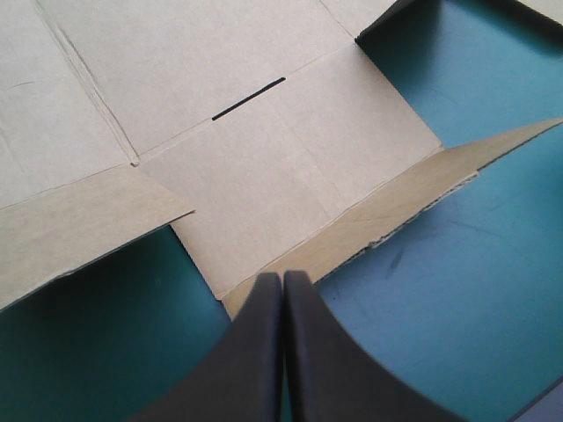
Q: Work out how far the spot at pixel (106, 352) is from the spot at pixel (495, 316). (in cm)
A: My estimate is 22.0 centimetres.
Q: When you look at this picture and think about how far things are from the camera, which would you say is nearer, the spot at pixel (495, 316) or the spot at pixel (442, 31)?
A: Looks like the spot at pixel (495, 316).
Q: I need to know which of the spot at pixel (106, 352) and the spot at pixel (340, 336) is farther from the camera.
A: The spot at pixel (106, 352), it's more distant.
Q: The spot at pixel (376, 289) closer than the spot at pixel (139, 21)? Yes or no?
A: Yes
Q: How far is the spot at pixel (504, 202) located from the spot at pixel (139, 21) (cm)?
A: Around 27.4 centimetres.
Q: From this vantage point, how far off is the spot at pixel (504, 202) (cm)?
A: It's roughly 27.4 centimetres from the lens.
